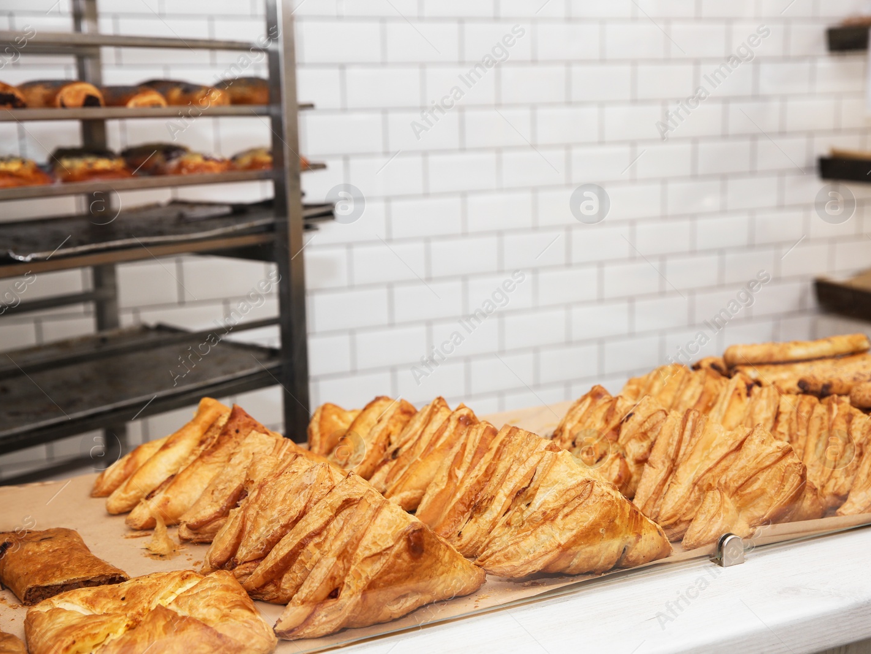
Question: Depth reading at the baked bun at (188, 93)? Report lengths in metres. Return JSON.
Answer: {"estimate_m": 1.56}

